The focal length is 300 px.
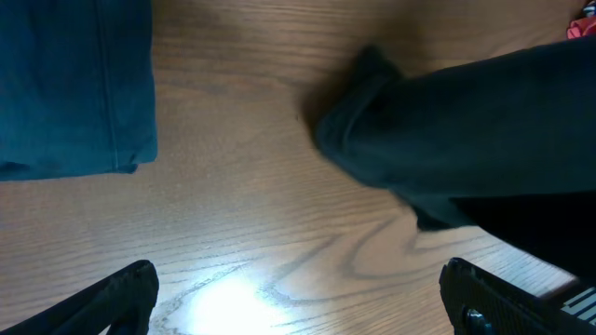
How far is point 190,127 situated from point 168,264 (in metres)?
0.14

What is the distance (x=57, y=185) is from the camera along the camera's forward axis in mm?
264

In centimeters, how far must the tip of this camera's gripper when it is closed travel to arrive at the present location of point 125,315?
4.9

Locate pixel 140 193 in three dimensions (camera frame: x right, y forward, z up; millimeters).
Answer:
(-153, 287, -24)

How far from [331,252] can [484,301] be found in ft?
0.96

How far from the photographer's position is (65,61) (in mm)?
198

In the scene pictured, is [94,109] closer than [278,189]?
Yes

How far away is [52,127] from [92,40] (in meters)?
0.07

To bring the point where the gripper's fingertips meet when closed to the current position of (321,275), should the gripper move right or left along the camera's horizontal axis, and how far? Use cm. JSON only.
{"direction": "right", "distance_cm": 2.6}

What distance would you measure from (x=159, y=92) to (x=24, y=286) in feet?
0.67

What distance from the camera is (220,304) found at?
311mm

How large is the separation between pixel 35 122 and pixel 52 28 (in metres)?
0.06

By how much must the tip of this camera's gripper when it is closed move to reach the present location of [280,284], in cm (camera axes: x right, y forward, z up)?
(-2.1, 23.9, -9.5)

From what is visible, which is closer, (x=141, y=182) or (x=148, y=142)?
(x=148, y=142)

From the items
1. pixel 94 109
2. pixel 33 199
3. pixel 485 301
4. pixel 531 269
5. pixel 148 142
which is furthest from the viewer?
pixel 531 269

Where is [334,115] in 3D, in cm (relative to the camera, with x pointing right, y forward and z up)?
(3.9, 34.2, 5.9)

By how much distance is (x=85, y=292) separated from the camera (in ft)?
0.23

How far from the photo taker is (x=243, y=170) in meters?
0.32

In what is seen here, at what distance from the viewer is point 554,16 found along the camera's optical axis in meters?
0.53

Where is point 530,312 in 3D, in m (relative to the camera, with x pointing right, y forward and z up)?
(0.047, 0.061, -0.029)

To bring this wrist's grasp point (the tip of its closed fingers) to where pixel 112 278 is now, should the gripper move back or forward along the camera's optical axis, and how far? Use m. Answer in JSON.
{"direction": "back", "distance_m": 0.018}

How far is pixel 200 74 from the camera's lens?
1.019 feet

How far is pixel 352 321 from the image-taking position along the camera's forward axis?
0.37 m

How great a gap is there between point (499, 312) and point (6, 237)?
344 millimetres

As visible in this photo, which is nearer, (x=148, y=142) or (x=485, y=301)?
(x=485, y=301)

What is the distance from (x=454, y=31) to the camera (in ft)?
1.45

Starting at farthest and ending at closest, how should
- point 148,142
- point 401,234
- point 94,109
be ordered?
point 401,234
point 148,142
point 94,109
